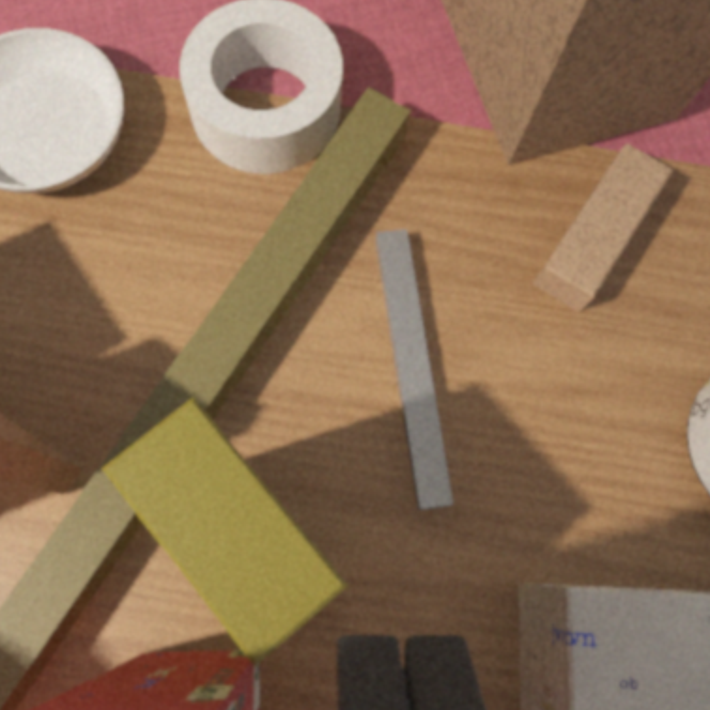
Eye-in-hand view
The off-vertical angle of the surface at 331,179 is 90°.
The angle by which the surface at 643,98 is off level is 90°.
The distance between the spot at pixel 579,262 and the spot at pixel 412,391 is 64 mm.
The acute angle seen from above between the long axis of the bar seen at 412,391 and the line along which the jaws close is 83°.
